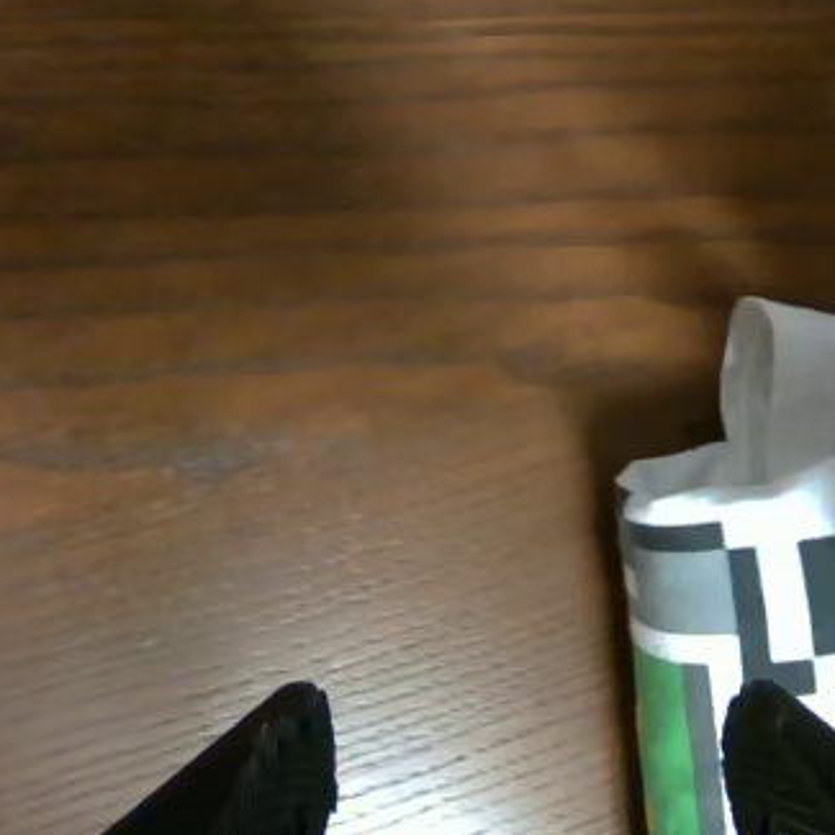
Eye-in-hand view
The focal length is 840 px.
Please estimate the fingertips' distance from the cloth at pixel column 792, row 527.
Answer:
9.7 centimeters
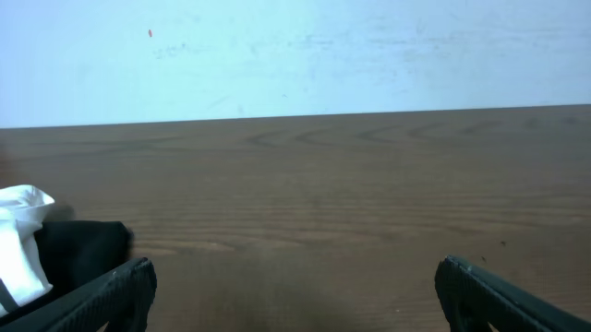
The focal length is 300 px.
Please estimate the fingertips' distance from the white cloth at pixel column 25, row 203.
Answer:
34.6 centimeters
